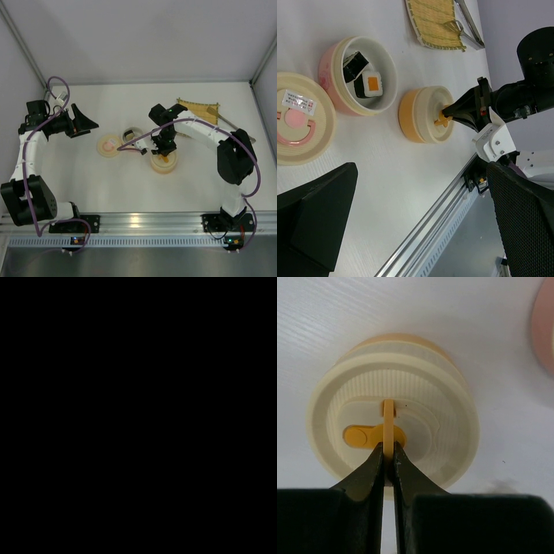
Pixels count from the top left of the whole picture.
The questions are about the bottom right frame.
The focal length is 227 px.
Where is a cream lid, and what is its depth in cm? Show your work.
Position in the image: (440, 421)
Edges: (310, 400), (477, 415)
Size in pixels = sqrt((477 - 310)^2 + (415 - 400)^2) = 168 px
Physical size: about 10.4 cm
Depth = focal length * physical size / size in pixels = 227 * 10.4 / 168 = 14.1 cm
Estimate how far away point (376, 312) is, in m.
0.17
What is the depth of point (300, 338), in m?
0.19
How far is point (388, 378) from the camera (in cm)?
13.2
